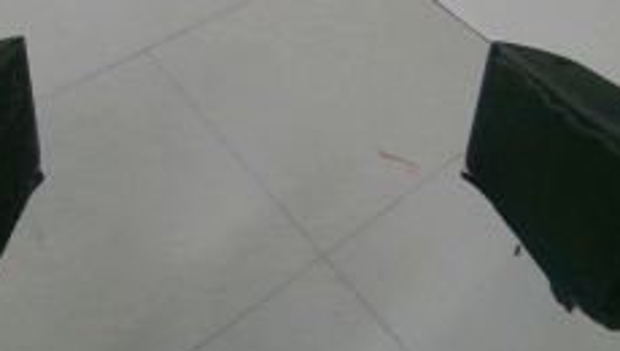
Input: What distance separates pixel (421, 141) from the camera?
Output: The image puts pixel (421, 141) at a depth of 194mm.
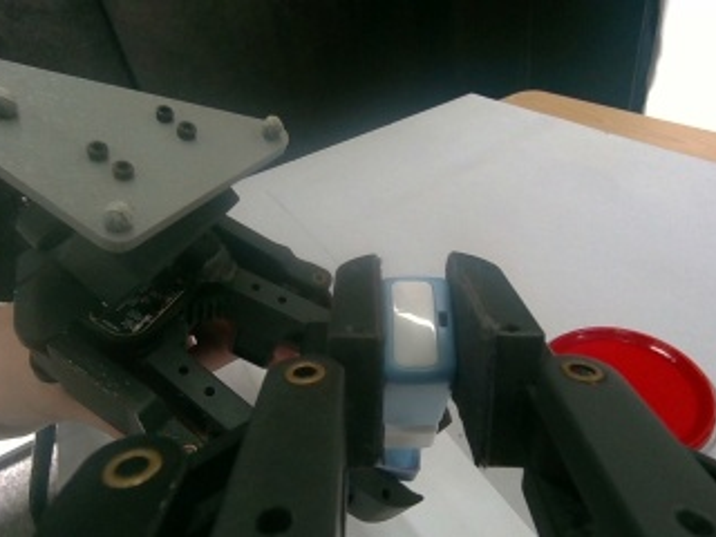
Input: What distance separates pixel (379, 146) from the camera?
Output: The image puts pixel (379, 146) at a depth of 521mm.
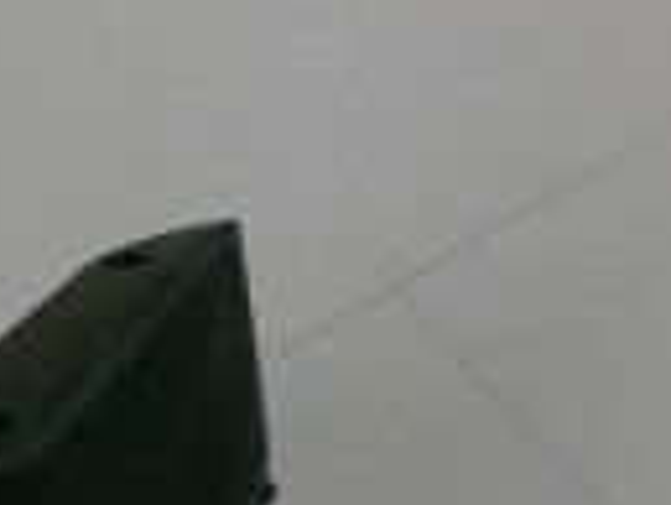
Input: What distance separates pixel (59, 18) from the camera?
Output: The image puts pixel (59, 18) at a depth of 273mm.
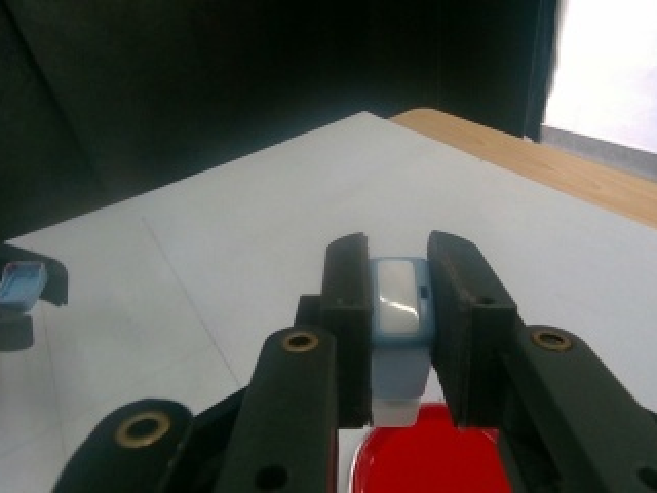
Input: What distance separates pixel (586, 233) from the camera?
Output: The image puts pixel (586, 233) at a depth of 318mm.
